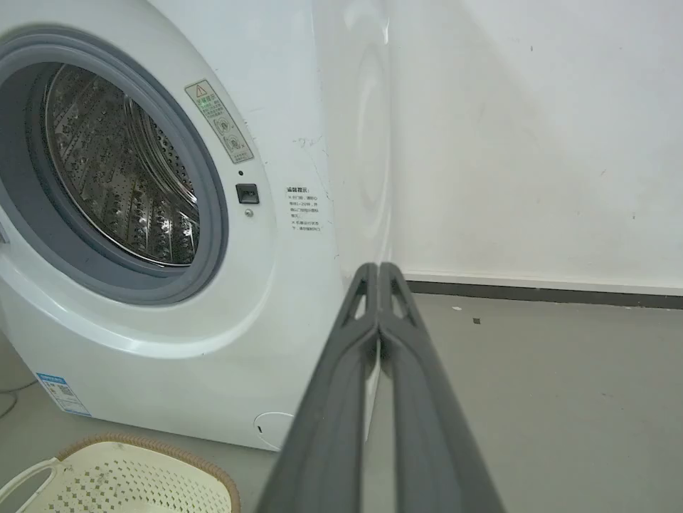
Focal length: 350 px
Ranking point (574, 371) and point (193, 169) by distance from the camera, which comes out farther?
Point (574, 371).

Compute the norm of the vector from point (193, 169) to point (574, 371).
Looks like 80.9 cm.

Distance between point (538, 273) and point (194, 298) please
About 80.9 cm, straight-line.

Depth-wise, how much farther is point (538, 273) than point (377, 210)?
Approximately 24.5 cm.

Give me the depth of point (194, 298).
Roughly 49.1 cm.

I need to know which of point (134, 252) and point (579, 168) is farther from the camera.
Point (579, 168), it's more distant.

